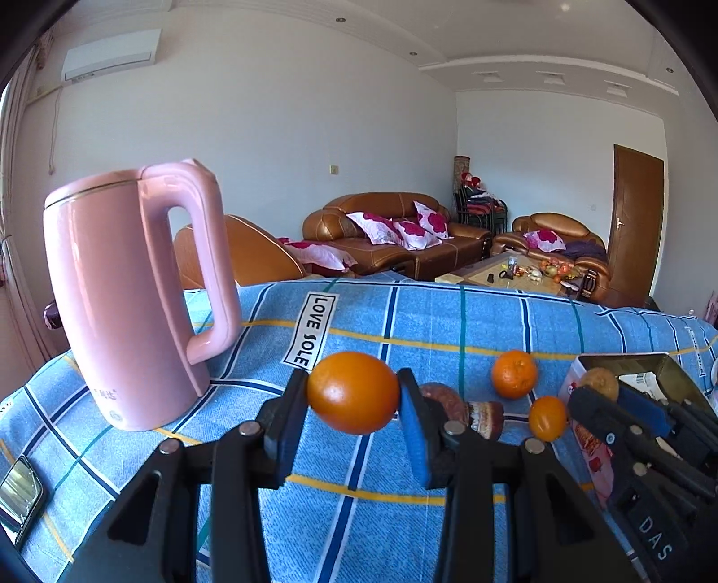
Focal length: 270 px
Input: In the camera image, which way should you not move to go from the pink kettle toward the small orange at pixel x=547, y=415, right or left?
Output: left
Input: Shove the pink kettle away from the small orange at pixel x=547, y=415: does it go right or left in this picture?
Output: left
Input: Would the camera flash's light be weaker by the time it reached the pink kettle than at the large orange at pixel x=352, y=389?
Output: yes
Input: If an ultrasonic sensor beside the lens pinged both, which echo would return first: the large orange at pixel x=352, y=389 or the pink kettle?
Output: the large orange
